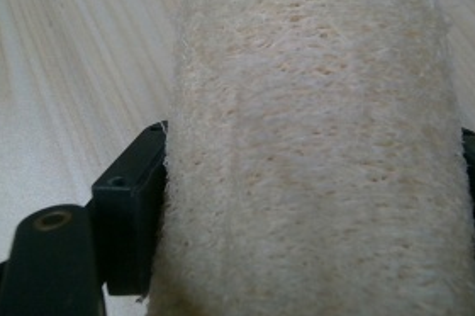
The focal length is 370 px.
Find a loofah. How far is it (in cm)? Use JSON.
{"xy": [318, 230], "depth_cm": 6.0}
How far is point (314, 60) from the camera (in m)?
0.065
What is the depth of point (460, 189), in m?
0.070
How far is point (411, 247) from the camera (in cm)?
6.1
